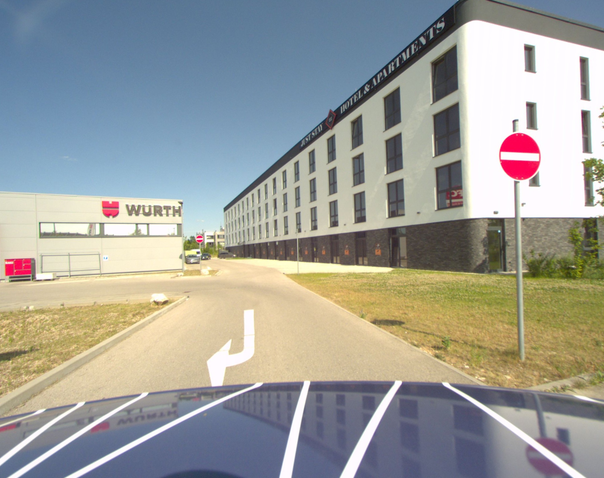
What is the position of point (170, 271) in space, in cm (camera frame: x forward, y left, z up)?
(2505, 1202, -299)

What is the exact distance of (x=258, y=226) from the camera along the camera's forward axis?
1967 inches

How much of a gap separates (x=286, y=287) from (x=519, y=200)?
1328cm

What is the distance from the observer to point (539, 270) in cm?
1052

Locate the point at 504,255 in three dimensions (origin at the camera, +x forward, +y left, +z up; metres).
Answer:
(14.02, -10.74, -0.90)

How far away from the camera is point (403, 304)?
7.38 metres

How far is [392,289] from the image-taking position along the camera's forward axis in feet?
32.0

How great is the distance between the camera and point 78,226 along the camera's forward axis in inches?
883

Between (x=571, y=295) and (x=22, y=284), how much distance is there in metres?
29.6

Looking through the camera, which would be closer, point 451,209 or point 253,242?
point 451,209

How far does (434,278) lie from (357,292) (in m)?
5.18

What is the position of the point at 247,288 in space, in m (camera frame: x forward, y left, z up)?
(13.57, 2.69, -2.47)

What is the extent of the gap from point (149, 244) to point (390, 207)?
20.7 metres

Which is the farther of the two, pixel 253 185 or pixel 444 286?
pixel 253 185

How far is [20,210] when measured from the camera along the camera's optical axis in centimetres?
2096

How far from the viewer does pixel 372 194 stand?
21.0 m

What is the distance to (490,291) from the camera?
8474 mm

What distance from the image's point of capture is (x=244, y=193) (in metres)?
59.6

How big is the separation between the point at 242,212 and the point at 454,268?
52037mm

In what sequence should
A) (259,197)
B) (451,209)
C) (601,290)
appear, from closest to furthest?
(601,290), (451,209), (259,197)

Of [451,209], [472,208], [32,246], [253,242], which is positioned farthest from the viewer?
[253,242]

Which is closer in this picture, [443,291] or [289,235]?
[443,291]

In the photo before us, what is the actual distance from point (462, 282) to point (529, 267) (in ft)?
10.6
